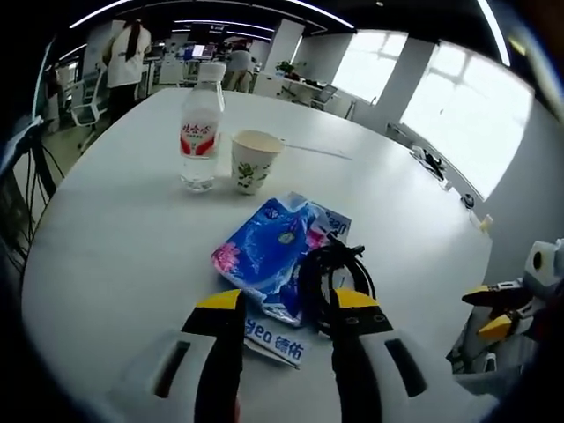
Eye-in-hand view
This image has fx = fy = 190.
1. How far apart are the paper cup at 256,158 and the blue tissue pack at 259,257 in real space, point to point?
~12.3 cm
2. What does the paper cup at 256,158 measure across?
About 6.0 cm, judging by the image.
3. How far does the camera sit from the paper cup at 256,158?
Its depth is about 22.7 cm.
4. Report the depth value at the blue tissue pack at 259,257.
Looks like 18.0 cm.
